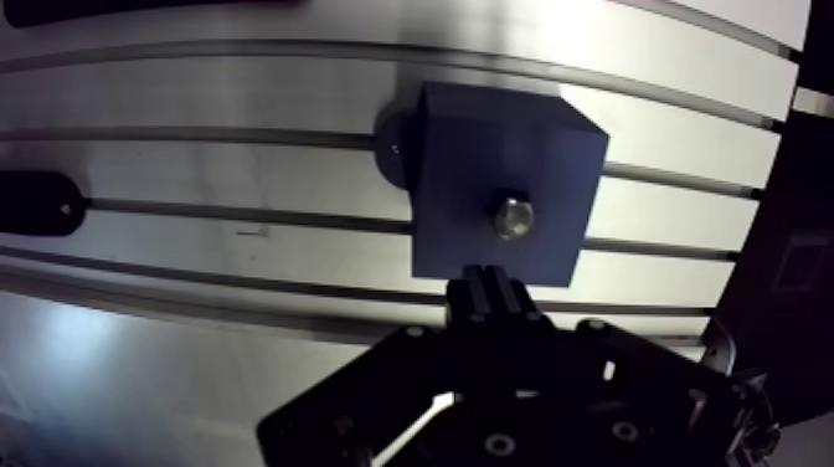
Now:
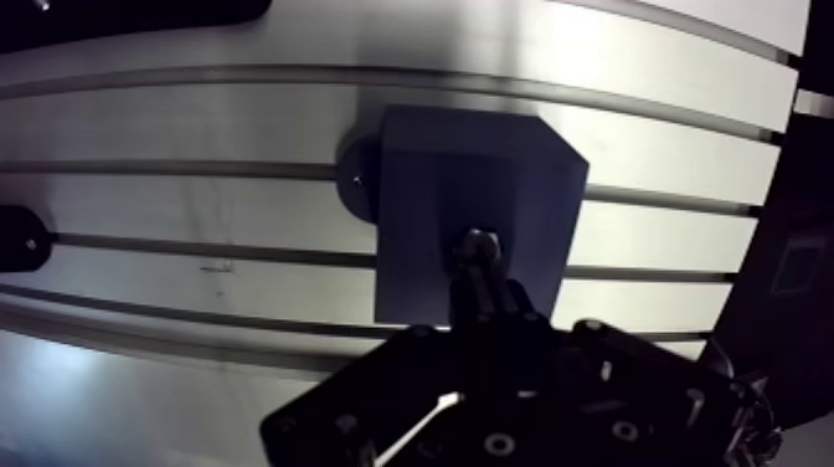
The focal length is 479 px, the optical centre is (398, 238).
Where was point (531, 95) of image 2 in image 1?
[554, 77]
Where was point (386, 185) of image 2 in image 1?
[431, 148]
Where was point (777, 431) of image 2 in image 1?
[775, 427]
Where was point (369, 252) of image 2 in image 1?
[404, 219]
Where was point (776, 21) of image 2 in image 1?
[778, 16]
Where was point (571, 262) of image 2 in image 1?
[589, 234]
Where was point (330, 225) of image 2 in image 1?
[366, 192]
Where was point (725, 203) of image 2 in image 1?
[729, 184]
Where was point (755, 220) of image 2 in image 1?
[757, 202]
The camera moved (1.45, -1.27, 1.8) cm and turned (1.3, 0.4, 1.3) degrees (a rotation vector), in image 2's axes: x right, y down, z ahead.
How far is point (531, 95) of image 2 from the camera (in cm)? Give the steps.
Same point in image 1: (554, 77)
Lens distortion: too large to triangulate
Depth by eye ≈ 22.1 cm
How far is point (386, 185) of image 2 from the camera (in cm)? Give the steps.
Same point in image 1: (431, 148)
Lens distortion: small
Corrected for the turn = (431, 148) rotated by (-1.3, -0.4, -1.3) degrees = (426, 159)
Parallax in x = 426 - 386 = 40 px
Pixels from centre = 426 - 398 = 28 px
Depth = (focal length * move right - pixels from centre * move ahead) / parallax = (479 * 1.45 - 28 * 1.8) / 40 = (694.55 - 50.4) / 40 = 644.15 / 40 = 16.1 cm
